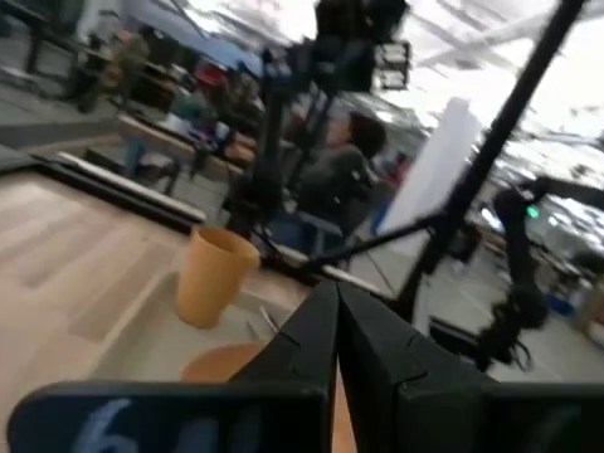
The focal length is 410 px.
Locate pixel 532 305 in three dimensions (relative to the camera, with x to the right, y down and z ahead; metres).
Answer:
(0.470, 0.160, 0.822)

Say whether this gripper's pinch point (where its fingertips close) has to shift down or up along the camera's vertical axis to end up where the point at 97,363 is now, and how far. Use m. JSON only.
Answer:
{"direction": "down", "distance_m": 0.089}

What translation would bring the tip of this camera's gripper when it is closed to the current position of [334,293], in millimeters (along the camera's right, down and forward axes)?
(-3, -4, -14)

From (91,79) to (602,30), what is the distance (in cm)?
528.4

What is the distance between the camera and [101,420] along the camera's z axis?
0.04m

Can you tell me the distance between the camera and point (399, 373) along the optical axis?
6.1 centimetres

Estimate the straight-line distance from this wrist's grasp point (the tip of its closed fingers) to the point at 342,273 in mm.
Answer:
733

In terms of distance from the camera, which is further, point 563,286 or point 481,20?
point 563,286

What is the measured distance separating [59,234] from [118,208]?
181 mm

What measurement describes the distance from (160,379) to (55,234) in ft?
0.92

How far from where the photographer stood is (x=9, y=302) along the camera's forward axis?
1.233 feet

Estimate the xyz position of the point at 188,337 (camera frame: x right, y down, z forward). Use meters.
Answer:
(-0.125, 0.122, 0.445)

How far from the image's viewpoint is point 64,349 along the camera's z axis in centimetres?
35.5

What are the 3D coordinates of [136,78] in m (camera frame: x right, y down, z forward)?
(-2.051, -1.832, 5.032)

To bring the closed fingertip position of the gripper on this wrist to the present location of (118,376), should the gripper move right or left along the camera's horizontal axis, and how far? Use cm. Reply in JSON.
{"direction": "left", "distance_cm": 16.7}

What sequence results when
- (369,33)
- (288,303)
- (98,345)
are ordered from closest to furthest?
(98,345) < (369,33) < (288,303)

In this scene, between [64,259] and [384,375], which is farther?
[64,259]

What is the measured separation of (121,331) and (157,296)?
10.4 cm

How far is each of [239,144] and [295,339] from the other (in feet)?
6.08

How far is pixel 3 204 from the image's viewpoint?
53.8cm

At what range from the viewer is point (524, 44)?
4259 millimetres

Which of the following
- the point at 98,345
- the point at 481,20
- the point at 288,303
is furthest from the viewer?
the point at 481,20

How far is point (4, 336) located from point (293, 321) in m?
0.37

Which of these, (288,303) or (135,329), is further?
(288,303)

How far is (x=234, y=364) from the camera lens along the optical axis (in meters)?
0.40

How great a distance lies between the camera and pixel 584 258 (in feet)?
16.94

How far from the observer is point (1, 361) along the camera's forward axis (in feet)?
1.03
